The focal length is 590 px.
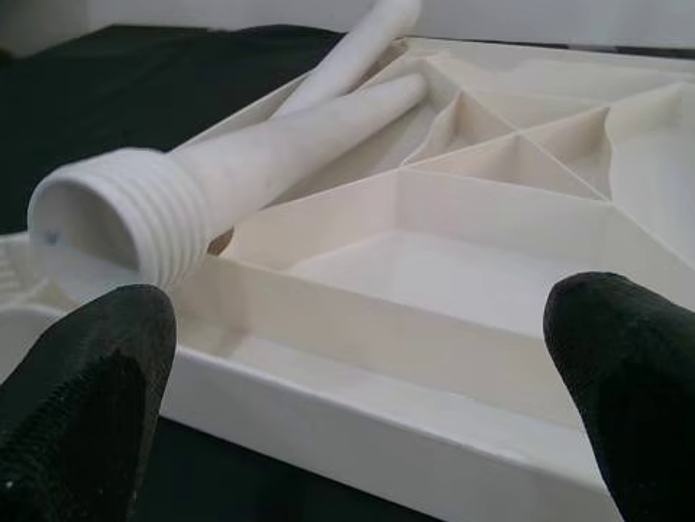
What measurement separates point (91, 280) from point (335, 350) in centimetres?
8.8

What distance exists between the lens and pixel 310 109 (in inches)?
12.16

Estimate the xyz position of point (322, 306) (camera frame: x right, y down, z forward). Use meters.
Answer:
(-0.009, 0.016, 0.213)

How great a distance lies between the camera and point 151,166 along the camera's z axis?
18.1cm

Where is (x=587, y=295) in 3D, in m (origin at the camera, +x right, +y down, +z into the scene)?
(0.036, 0.005, 0.091)

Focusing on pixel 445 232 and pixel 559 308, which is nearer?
pixel 559 308

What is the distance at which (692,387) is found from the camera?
68 mm

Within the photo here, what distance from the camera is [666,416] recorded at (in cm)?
7.2

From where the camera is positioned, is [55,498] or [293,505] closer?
[55,498]

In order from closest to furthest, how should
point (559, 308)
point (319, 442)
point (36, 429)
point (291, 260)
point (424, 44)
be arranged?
point (36, 429) < point (559, 308) < point (319, 442) < point (291, 260) < point (424, 44)

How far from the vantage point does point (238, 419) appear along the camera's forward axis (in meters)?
0.18

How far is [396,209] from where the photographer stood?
292 millimetres

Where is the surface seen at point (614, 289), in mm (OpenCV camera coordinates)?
(39, 4, 89)

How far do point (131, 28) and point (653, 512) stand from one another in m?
0.87

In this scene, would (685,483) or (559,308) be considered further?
(559,308)

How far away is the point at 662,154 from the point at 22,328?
348mm

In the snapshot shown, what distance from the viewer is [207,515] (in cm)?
17.6

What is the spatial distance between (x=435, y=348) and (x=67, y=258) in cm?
12.4

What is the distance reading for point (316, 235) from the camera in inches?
10.66

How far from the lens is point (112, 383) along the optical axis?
0.07 meters

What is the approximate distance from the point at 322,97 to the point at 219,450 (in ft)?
0.78

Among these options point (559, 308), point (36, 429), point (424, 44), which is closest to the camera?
point (36, 429)

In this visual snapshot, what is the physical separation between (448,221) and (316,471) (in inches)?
5.67
